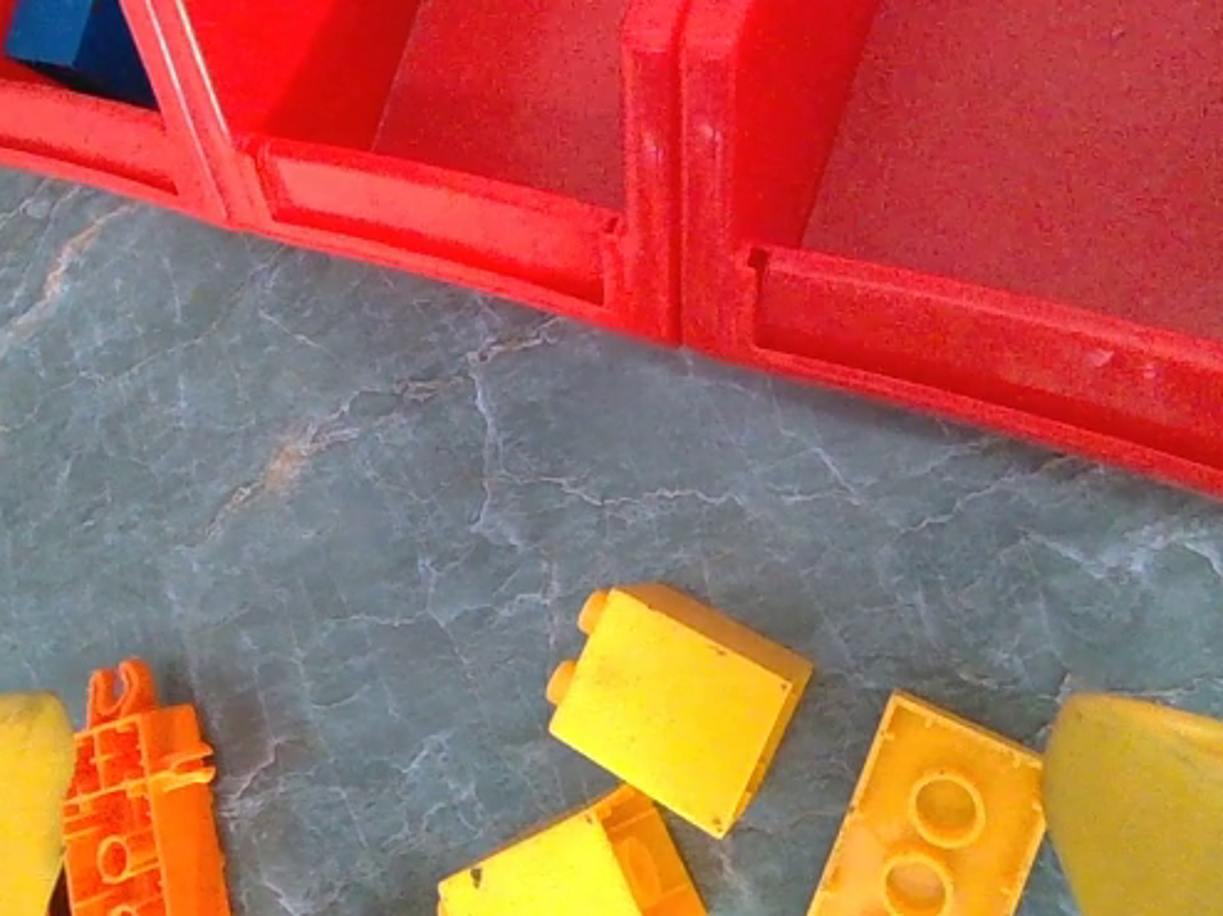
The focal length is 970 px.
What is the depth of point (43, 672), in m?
0.285
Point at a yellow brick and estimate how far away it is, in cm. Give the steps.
Position in the image: (677, 696)
Edges: (582, 653), (772, 754)
Apparent size = √((772 - 582)² + (754 - 653)²) = 215 px
True size ≈ 4.0 cm
Depth = focal length · true size / apparent size = 970 · 4.0 / 215 = 18.0 cm
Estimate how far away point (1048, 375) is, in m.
0.159
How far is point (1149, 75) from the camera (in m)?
0.194
